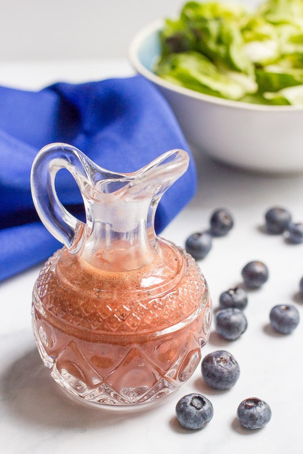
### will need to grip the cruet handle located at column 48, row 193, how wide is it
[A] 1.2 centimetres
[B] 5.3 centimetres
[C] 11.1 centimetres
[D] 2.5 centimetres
[D]

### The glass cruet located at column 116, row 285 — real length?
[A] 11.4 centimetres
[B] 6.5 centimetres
[A]

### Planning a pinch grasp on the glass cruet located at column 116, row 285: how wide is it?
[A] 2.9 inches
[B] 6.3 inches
[A]

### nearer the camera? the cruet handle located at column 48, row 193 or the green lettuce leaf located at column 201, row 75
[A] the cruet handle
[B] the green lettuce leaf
[A]

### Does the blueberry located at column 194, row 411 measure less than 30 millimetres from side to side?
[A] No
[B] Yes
[B]

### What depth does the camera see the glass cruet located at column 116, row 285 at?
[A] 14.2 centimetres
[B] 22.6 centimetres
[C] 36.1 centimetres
[C]

